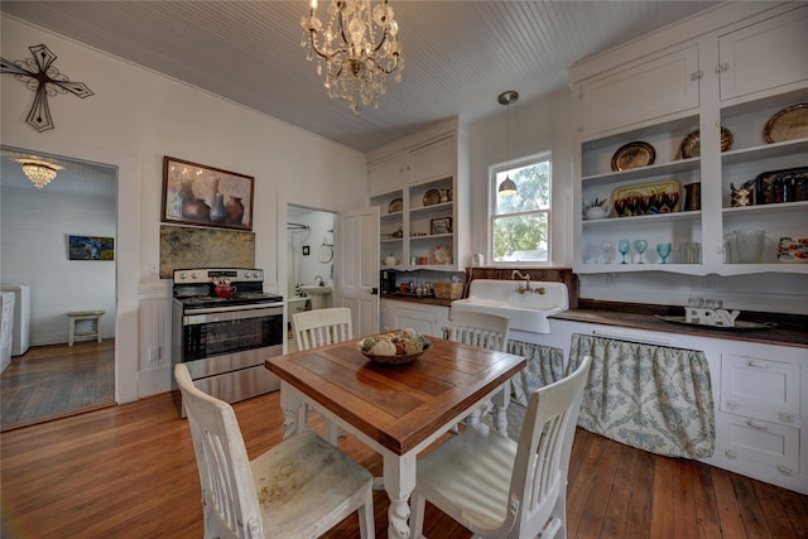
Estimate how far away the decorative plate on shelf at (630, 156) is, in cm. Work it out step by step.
Edge pixels: (610, 160), (655, 151)
True size: about 38.4 cm
Size in the image = sqrt((655 - 610)^2 + (160 - 151)^2) = 46 px
Focal length: about 290 px
Depth = focal length * true size / size in the image = 290 * 38.4 / 46 = 242.1 cm
